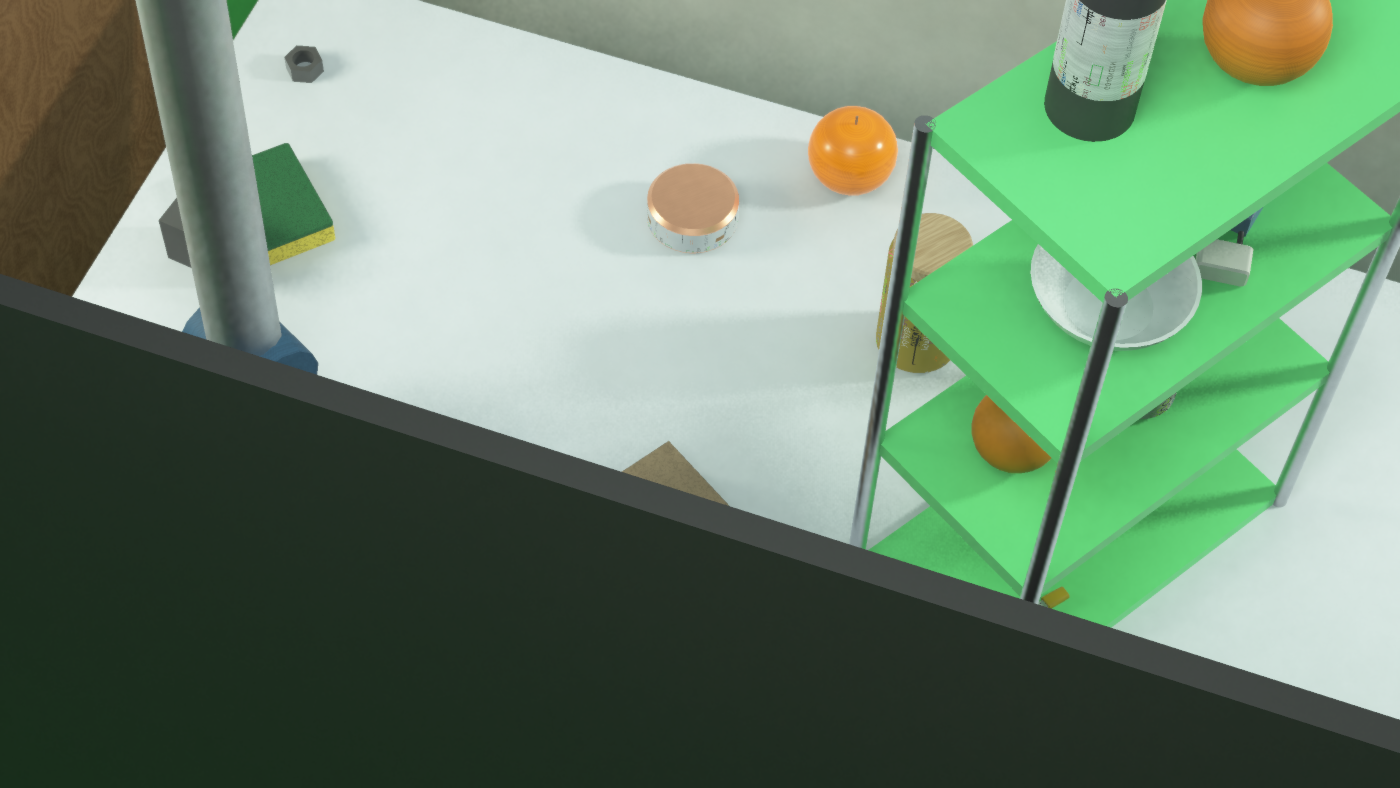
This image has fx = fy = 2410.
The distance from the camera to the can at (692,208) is 2.21 m.
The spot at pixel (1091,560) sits 2.04 m from the camera.
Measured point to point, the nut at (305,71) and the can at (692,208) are 0.41 m apart.
